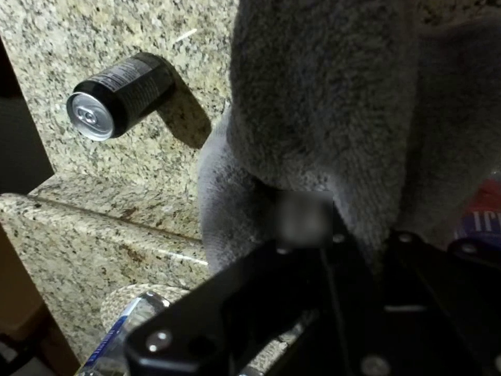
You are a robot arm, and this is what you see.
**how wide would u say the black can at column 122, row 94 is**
6.3 cm

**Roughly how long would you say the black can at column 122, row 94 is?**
13.1 cm

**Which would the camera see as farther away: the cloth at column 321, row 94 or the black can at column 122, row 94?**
the black can

